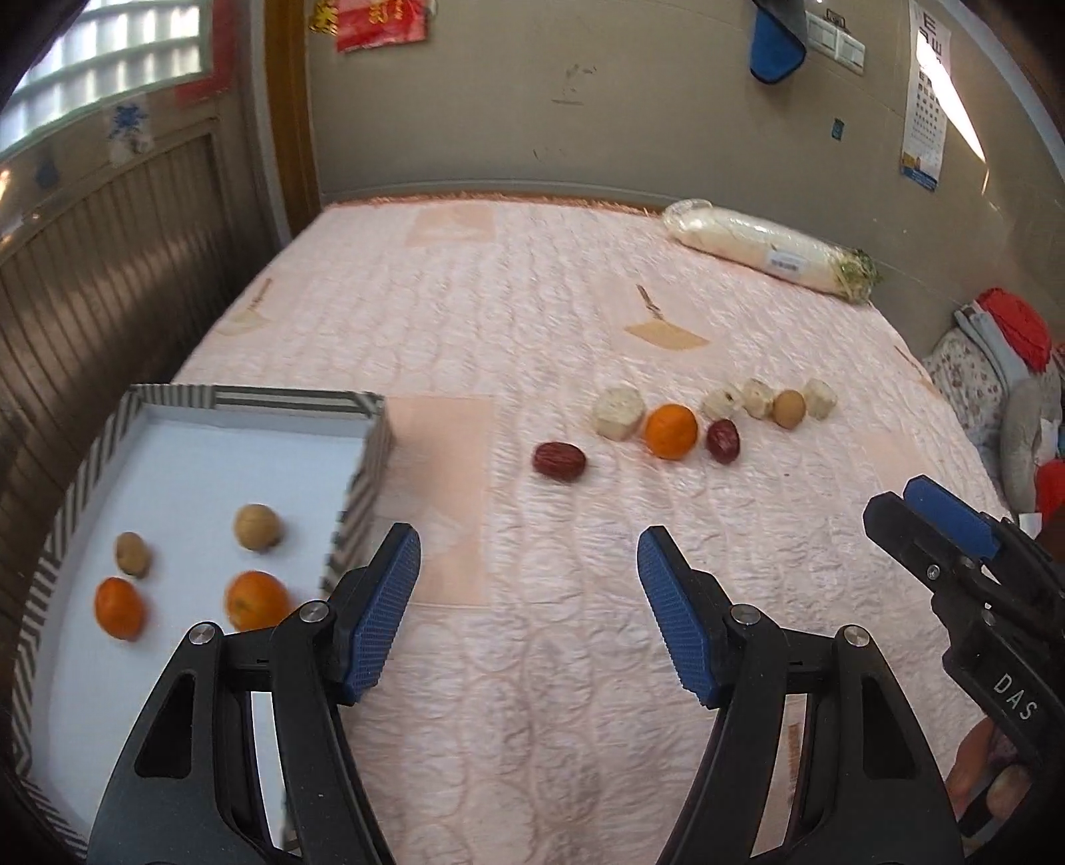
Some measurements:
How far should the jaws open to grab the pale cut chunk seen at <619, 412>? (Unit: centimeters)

My estimate is 2.9 cm.

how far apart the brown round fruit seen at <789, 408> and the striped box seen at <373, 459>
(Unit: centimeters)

Approximately 26.7 cm.

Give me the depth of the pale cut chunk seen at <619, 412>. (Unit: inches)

I'd estimate 9.2 in.

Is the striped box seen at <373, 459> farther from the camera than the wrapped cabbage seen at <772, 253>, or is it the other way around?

The wrapped cabbage, by depth.

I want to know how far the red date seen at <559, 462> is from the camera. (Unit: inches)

Depth: 8.3 in.

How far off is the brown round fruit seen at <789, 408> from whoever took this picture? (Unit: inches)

Estimated at 9.7 in.

